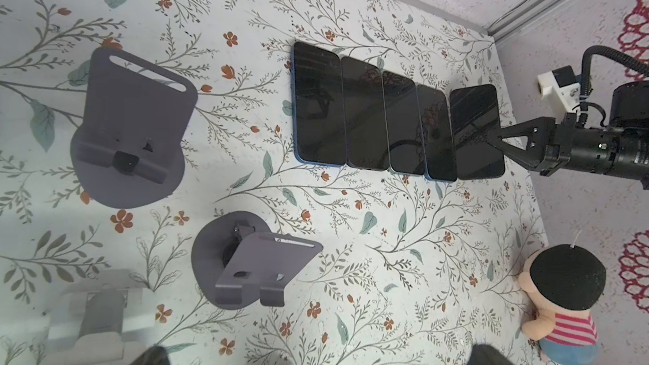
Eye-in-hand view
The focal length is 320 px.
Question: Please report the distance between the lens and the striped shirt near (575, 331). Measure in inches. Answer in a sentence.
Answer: Looking through the camera, the striped shirt near (575, 331) is about 18.9 inches away.

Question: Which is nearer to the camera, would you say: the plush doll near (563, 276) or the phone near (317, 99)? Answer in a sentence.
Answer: From the camera's viewpoint, the closer of the plush doll near (563, 276) and the phone near (317, 99) is the phone.

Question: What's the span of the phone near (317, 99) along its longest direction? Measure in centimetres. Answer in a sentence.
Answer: The longest visible dimension of the phone near (317, 99) is 14.6 centimetres.

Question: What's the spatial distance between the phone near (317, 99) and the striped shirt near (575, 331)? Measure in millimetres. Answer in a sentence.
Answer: Measured point to point, the phone near (317, 99) and the striped shirt near (575, 331) are 506 millimetres apart.

